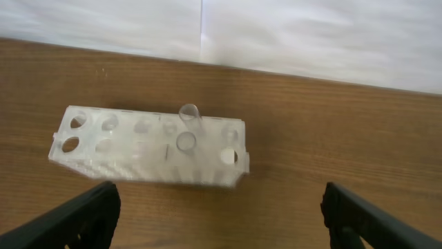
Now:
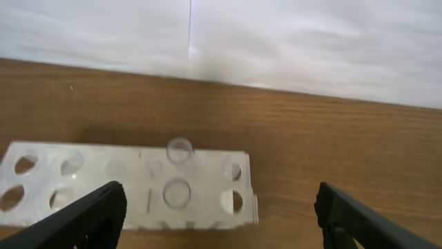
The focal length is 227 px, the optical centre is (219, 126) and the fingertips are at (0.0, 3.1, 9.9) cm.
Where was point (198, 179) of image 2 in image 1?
[203, 137]
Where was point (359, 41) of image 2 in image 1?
[351, 29]
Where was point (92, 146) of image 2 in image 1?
[123, 111]
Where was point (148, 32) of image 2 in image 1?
[166, 22]
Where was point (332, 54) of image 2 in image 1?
[327, 41]
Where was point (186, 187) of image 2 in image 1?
[192, 137]
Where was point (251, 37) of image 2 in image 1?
[255, 27]
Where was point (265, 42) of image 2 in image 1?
[267, 31]
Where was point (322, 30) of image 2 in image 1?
[316, 20]
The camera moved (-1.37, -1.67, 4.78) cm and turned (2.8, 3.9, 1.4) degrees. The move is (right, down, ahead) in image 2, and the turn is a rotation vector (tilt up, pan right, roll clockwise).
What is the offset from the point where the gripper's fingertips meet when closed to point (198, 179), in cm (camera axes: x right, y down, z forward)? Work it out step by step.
Match in image 1: (203, 137)
Lens distortion: small
Corrected for the turn = (203, 137) rotated by (-2.8, -3.9, -1.4) degrees = (188, 149)
Disparity in y = 149 - 179 = -30 px
Pixels from centre = 149 - 126 = 23 px
Depth = (focal length * move down - pixels from centre * move ahead) / disparity = (227 * (-1.67) - 23 * 4.78) / (-30) = (-379.09 - 109.94) / (-30) = -489.03 / (-30) = 16.3 cm
Right of the camera = (x - centre x) * depth / focal length = (198 - 219) * 16.3 / 227 = -1.5 cm
Down from the camera = (y - centre y) * depth / focal length = (179 - 126) * 16.3 / 227 = 3.8 cm
From the fingertips = (right, down, depth) - fingertips = (-1.5, 3.8, 16.3) - (0.0, 3.1, 9.9) = (-1.5, 0.7, 6.4) cm
Between the fingers? no
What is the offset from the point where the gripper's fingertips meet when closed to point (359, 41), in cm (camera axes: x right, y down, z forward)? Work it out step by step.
Match in image 1: (351, 29)
Lens distortion: small
Corrected for the turn = (351, 29) rotated by (-2.8, -3.9, -1.4) degrees = (327, 42)
Disparity in x = 327 - 359 = -32 px
Pixels from centre = 327 - 219 = 108 px
Depth = (focal length * move right - pixels from centre * move ahead) / disparity = (227 * (-1.37) - 108 * 4.78) / (-32) = (-310.99 - 516.24) / (-32) = -827.23 / (-32) = 25.9 cm
Right of the camera ≈ 16.2 cm
Down from the camera ≈ -9.8 cm
From the fingertips = (right, down, depth) - fingertips = (16.2, -9.8, 25.9) - (0.0, 3.1, 9.9) = (16.2, -12.9, 16.0) cm
Between the fingers? no
